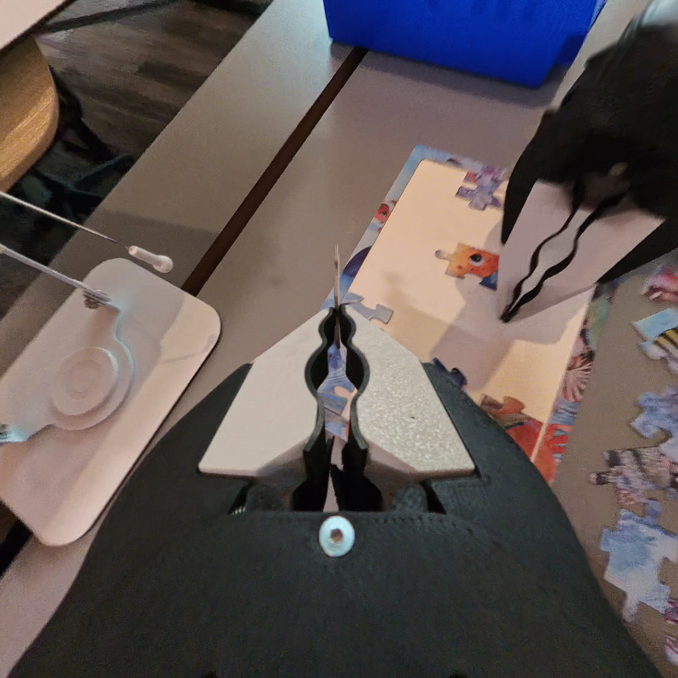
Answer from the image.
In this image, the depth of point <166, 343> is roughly 26.4 cm.
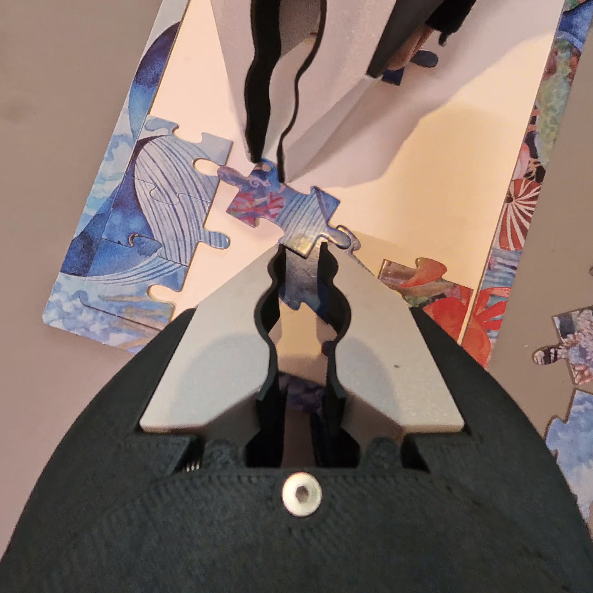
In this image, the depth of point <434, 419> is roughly 6.5 cm.
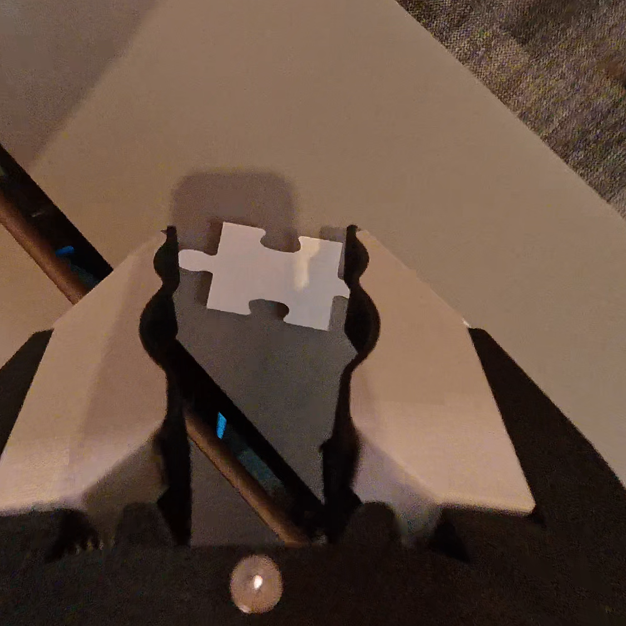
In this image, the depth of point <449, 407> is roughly 8.0 cm.
